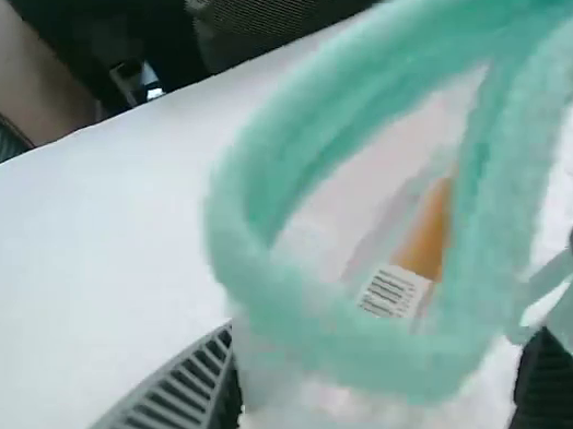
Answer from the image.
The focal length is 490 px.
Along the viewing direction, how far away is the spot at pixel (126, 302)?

I'd say 32.8 cm.

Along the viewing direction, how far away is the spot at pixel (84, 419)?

I'd say 28.2 cm.

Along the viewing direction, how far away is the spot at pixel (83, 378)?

I'd say 30.2 cm.

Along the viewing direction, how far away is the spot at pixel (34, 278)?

I'd say 37.9 cm.

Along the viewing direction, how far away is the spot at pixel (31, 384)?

I'd say 31.4 cm.

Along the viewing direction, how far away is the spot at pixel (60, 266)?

I'd say 37.6 cm.

